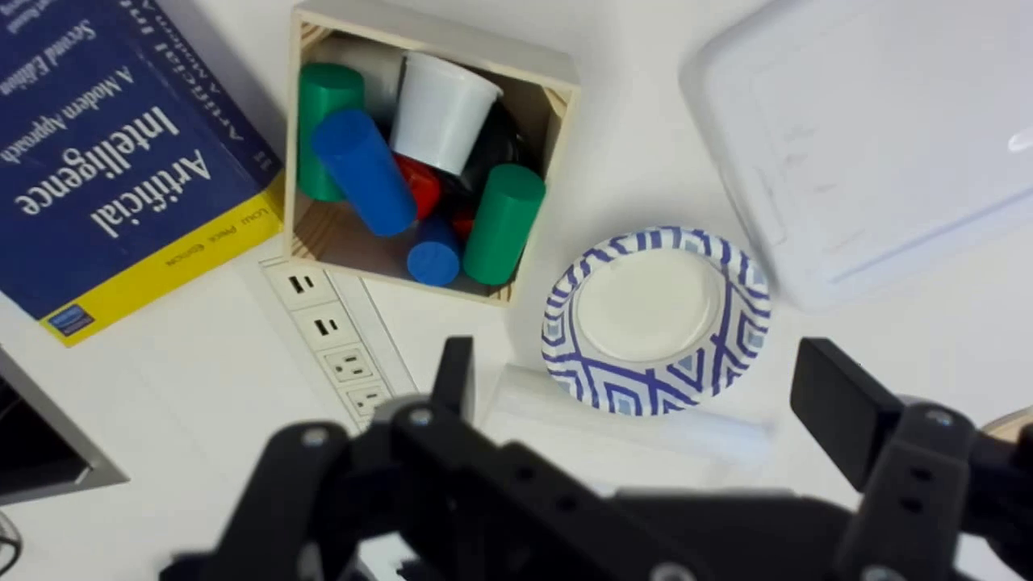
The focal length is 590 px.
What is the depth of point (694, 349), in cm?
43.1
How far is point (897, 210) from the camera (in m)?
0.373
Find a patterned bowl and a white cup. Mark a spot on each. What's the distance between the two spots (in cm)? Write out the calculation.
Patterned bowl: at (646, 310), depth ~ 41.7 cm
White cup: at (445, 114), depth ~ 27.0 cm
Difference across the image ~ 15.4 cm
Depth difference = 41.7 - 27.0 = 14.7 cm
Total distance = sqrt(difference across the image**2 + depth difference**2) = sqrt(15.4**2 + 14.7**2) = 21.3 cm
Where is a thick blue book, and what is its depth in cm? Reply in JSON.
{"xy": [114, 153], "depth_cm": 30.9}
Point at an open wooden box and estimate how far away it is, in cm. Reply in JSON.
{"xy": [436, 36], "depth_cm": 28.0}
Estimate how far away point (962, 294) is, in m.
0.415
